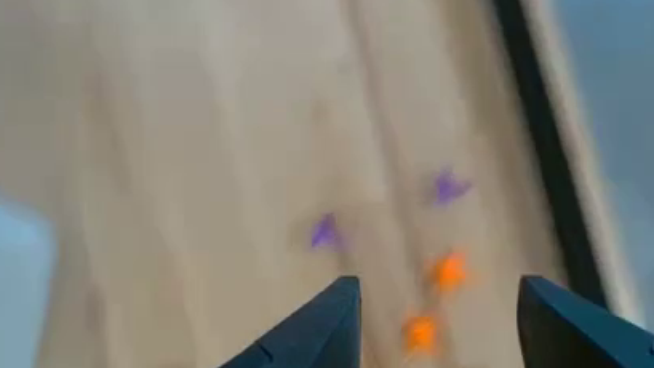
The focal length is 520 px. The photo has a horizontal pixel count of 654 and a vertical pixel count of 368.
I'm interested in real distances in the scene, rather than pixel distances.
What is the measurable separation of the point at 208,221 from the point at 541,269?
21.0 centimetres

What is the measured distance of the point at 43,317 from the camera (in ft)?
1.013

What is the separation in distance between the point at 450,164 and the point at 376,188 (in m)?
0.050

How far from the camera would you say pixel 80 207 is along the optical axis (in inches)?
12.57

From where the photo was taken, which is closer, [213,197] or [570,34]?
[213,197]

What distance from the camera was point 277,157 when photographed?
0.327 meters

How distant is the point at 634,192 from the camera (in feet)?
3.993

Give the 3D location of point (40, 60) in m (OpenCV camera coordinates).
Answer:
(-0.166, -0.072, 0.332)

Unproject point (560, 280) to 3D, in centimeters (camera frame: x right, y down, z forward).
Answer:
(15.2, 6.3, 31.9)

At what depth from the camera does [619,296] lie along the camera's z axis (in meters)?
0.306

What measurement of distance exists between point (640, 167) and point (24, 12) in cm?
132.1

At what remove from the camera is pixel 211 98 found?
33.2 centimetres

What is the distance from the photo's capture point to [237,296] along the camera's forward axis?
1.028 ft

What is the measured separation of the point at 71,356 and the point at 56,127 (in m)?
0.131

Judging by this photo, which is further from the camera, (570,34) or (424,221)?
(570,34)

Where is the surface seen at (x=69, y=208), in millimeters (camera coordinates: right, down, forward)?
(-146, 15, 319)

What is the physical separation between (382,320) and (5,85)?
260 millimetres

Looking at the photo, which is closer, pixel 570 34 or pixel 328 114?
pixel 328 114

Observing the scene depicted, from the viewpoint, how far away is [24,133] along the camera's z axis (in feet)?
1.067

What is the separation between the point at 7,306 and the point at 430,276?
221 mm

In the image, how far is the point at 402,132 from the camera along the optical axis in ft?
1.088
